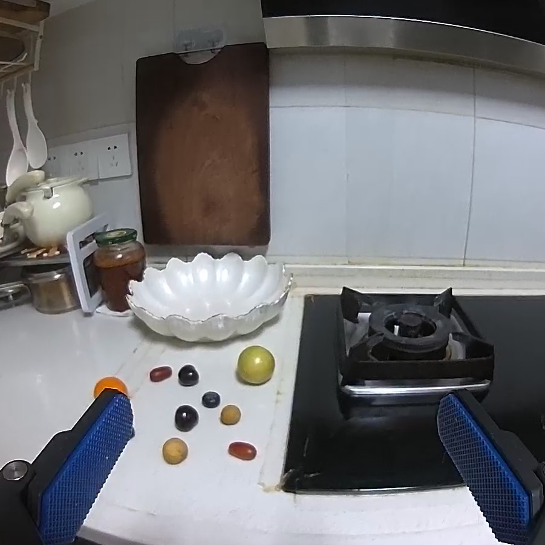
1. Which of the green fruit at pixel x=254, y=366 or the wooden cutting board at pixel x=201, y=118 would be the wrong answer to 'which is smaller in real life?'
The wooden cutting board.
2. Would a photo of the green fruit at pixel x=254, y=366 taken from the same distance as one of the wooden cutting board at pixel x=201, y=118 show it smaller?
Yes.
